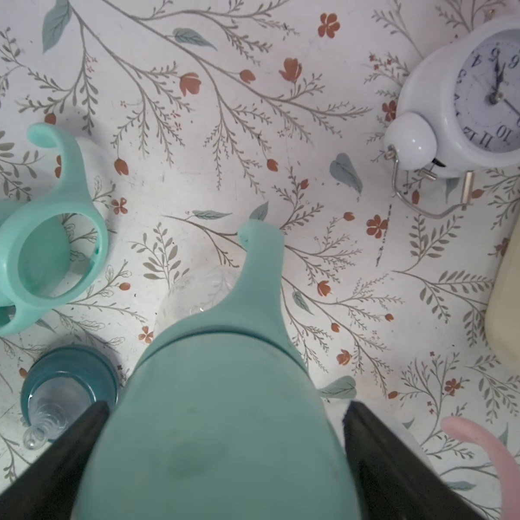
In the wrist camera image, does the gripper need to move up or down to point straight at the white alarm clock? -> Up.
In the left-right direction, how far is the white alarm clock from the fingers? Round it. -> 6 inches to the right.
